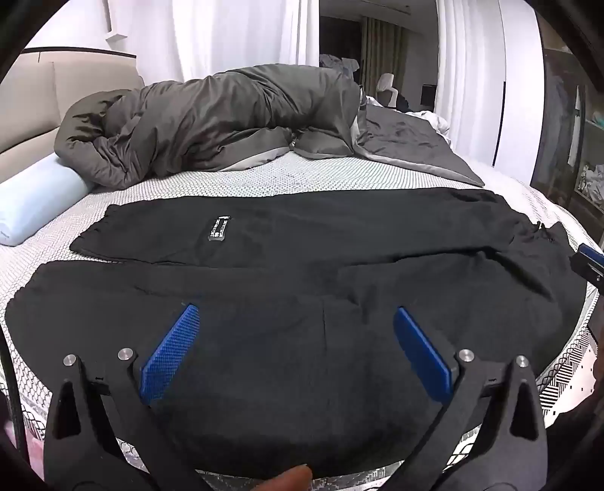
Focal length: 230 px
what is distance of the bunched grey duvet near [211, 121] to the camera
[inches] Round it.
Approx. 23 inches
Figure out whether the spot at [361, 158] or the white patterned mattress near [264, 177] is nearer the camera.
The white patterned mattress near [264, 177]
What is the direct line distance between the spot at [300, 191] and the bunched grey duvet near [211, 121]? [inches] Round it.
Approx. 14 inches
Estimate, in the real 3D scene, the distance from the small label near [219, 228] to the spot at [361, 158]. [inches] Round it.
Approx. 23 inches
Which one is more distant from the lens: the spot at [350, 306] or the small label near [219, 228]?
The small label near [219, 228]
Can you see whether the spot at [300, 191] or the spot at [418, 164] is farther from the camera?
The spot at [418, 164]
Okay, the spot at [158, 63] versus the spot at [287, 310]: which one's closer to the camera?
The spot at [287, 310]
